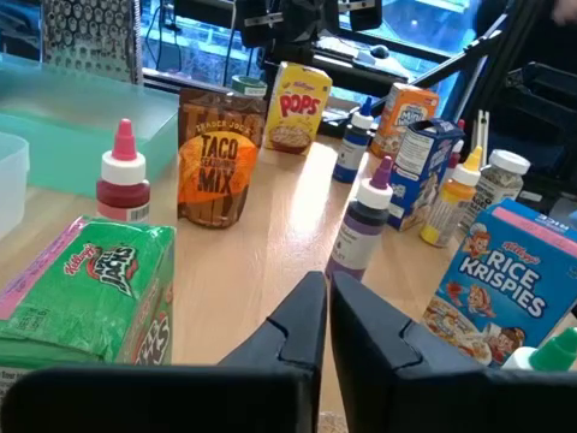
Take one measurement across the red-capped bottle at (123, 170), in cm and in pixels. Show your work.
True span ≈ 2.7 cm
Opposite edges: (101, 170), (144, 170)
Span in the image = 144 - 101 = 43 px
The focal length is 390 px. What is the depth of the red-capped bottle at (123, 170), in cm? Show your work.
Distance from the camera = focal length · true span / span in the image = 390 · 2.7 / 43 = 24.5 cm
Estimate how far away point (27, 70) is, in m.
0.489
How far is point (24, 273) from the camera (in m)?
0.117
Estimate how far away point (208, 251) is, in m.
0.349
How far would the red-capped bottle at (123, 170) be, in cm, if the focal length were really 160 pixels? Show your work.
Distance from the camera = focal length · true span / span in the image = 160 · 2.7 / 43 = 10.0 cm
